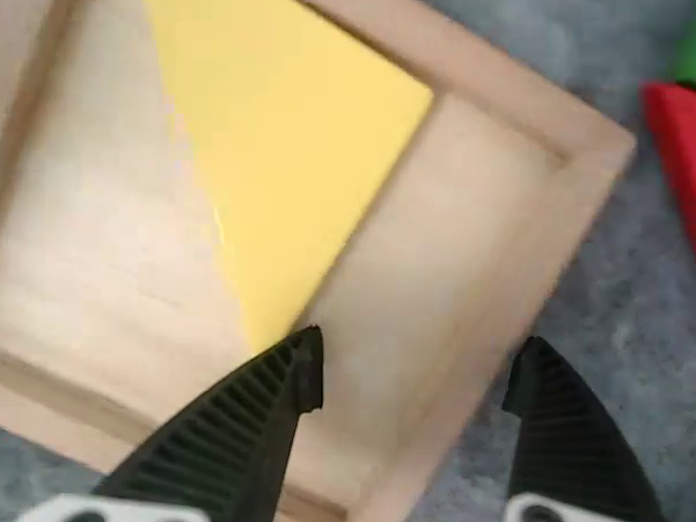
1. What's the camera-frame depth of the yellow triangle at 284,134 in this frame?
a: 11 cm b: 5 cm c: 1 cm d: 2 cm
a
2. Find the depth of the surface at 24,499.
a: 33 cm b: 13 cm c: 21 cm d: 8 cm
b
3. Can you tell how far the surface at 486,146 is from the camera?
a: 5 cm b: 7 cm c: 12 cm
c
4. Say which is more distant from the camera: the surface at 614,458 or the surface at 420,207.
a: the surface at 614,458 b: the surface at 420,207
b
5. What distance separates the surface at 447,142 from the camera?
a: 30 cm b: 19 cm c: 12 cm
c
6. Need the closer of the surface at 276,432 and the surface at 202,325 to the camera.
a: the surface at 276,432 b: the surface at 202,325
a
